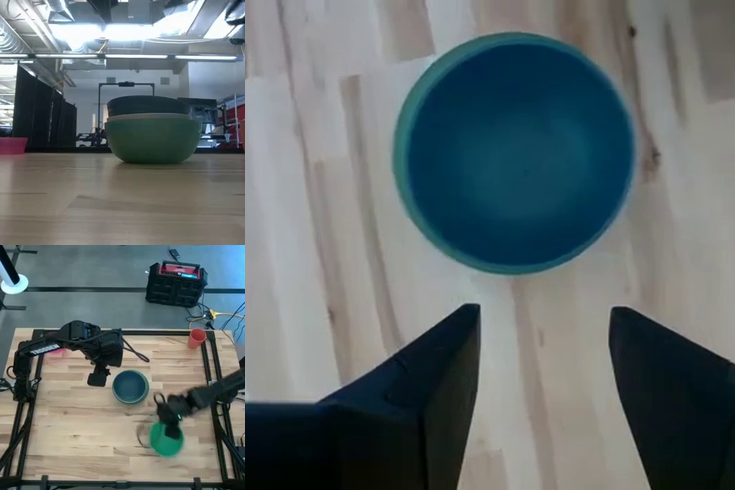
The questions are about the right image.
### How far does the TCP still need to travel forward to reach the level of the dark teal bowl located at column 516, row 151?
25.4 centimetres.

